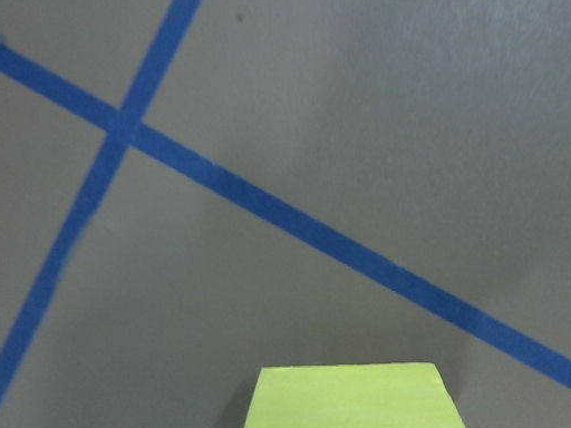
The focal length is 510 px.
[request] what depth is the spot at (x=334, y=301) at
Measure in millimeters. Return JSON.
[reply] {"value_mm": 201}
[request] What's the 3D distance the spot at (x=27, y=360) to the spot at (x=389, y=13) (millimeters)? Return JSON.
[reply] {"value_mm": 199}
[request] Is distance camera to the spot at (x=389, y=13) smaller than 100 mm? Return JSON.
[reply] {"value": false}
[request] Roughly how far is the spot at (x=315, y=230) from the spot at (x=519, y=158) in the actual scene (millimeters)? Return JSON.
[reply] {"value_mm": 81}
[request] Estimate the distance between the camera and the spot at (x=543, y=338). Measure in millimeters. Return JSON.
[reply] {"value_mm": 194}
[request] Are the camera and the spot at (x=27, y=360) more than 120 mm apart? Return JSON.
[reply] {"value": true}
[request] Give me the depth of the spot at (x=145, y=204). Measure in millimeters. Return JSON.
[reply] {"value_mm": 205}
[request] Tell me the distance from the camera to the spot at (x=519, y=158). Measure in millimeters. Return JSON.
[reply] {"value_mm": 189}
